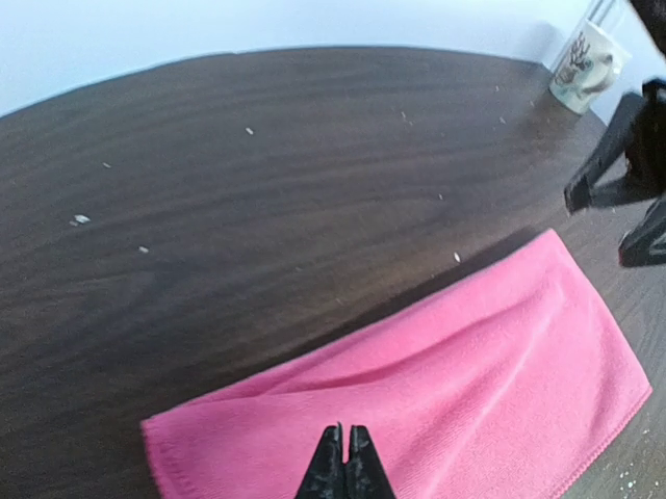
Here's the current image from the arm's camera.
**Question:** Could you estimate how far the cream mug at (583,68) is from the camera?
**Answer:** About 386 mm.

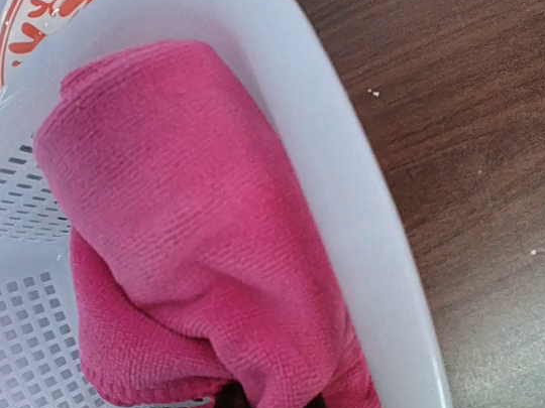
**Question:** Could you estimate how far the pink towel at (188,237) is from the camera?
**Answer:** About 67 mm.

